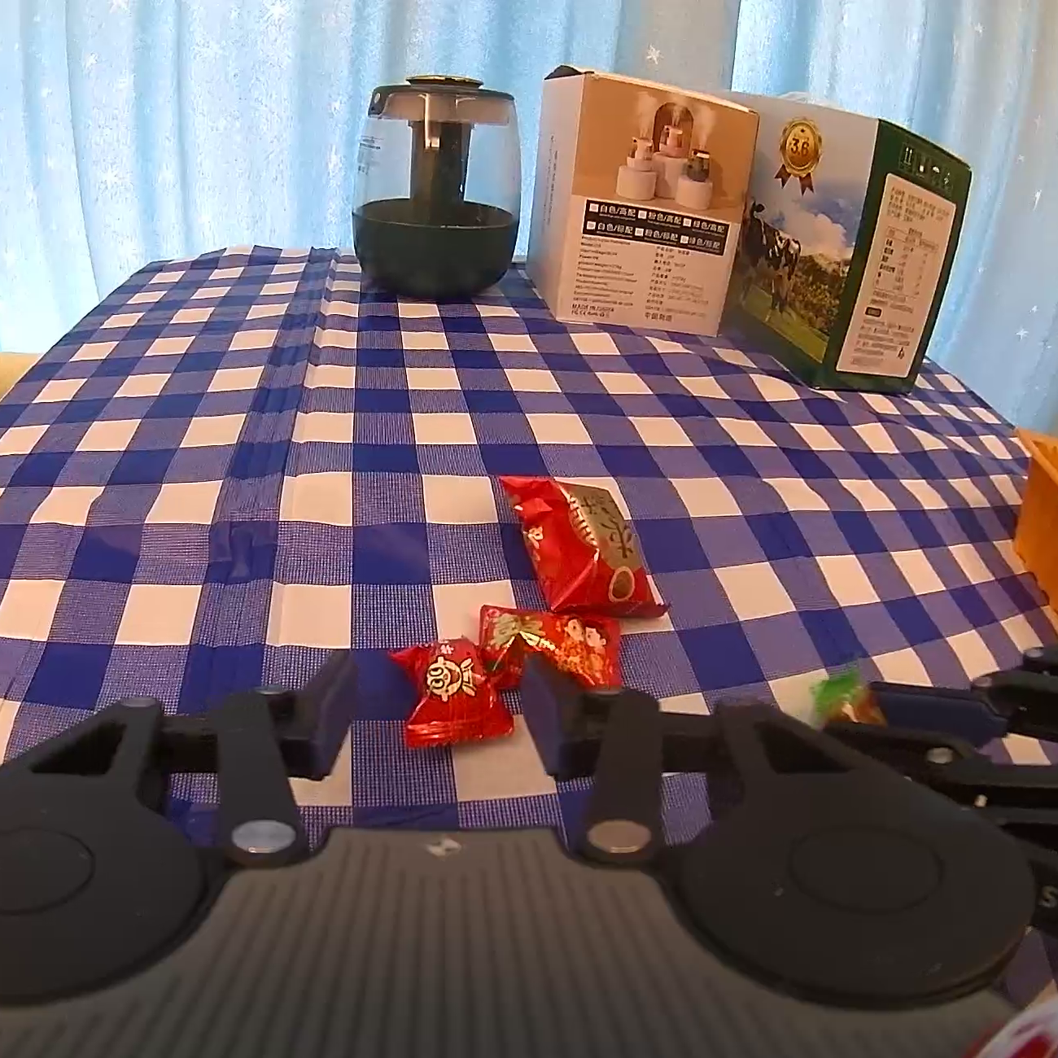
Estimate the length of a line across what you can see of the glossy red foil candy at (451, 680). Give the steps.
Actual size ≈ 3.0 cm
Opposite edges: (445, 640), (461, 745)
Size in the image = √((461 - 445)² + (745 - 640)²) = 106 px
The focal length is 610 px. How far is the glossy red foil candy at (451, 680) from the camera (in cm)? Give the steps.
Depth = focal length · actual size / size in the image = 610 · 3.0 / 106 = 17.3 cm
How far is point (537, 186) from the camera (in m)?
0.429
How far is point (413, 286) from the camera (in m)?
0.417
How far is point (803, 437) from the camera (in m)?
0.311
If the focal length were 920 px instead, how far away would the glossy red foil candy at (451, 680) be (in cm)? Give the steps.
Depth = focal length · actual size / size in the image = 920 · 3.0 / 106 = 26.0 cm
